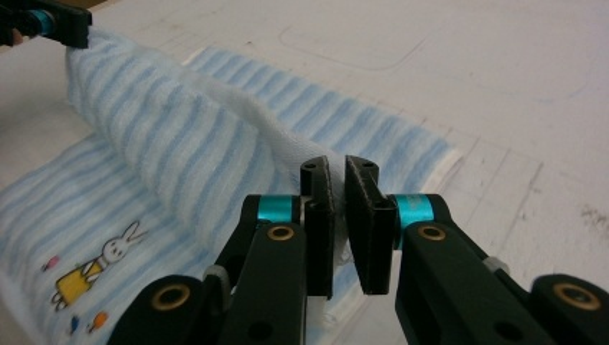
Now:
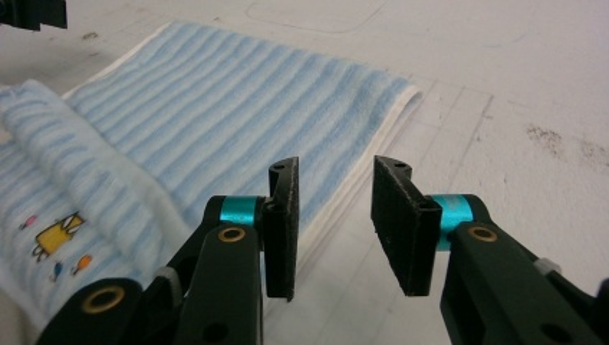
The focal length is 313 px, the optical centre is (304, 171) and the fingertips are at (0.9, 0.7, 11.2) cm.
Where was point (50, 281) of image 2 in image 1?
[67, 334]
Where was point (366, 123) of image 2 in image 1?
[401, 190]
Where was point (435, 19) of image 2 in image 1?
[481, 63]
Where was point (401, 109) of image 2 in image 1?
[440, 179]
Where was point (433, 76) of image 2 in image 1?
[475, 133]
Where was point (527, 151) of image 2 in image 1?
[581, 240]
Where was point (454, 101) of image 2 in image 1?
[498, 166]
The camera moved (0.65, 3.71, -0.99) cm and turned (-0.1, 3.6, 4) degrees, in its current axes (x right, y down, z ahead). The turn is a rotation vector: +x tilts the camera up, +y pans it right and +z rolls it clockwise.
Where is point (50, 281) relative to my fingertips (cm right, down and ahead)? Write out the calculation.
In image 1: (67, 334)
Lens distortion: small
Without the rotation = (67, 334) rotated by (0.1, -3.6, -4) degrees = (48, 359)
Shift in y = 359 - 281 = 78 px
Pixels from centre = 359 - 171 = 188 px
Depth = (focal length * move down - pixels from centre * move ahead) / shift = (313 * 3.71 - 188 * (-0.99)) / 78 = (1161.23 - (-186.12)) / 78 = 1347.35 / 78 = 17.3 cm
Right of the camera = (x - centre x) * depth / focal length = (50 - 304) * 17.3 / 313 = -14.0 cm
Down from the camera = (y - centre y) * depth / focal length = (281 - 171) * 17.3 / 313 = 6.1 cm
Offset = (right, down, depth) - fingertips = (-14.0, 6.1, 17.3) - (0.9, 0.7, 11.2) = (-14.9, 5.4, 6.1) cm
Between the fingers? no
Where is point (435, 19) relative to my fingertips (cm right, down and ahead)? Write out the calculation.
In image 1: (481, 63)
Lens distortion: small
Without the rotation = (481, 63) rotated by (0.1, -3.6, -4) degrees = (448, 55)
Shift in y = 55 - 19 = 36 px
Pixels from centre = 55 - 171 = -116 px
Depth = (focal length * move down - pixels from centre * move ahead) / shift = (313 * 3.71 - (-116) * (-0.99)) / 36 = (1161.23 - 114.84) / 36 = 1046.39 / 36 = 29.1 cm
Right of the camera ~ 12.4 cm
Down from the camera ~ -14.3 cm
Offset = (right, down, depth) - fingertips = (12.4, -14.3, 29.1) - (0.9, 0.7, 11.2) = (11.5, -15.0, 17.9) cm
Between the fingers? no
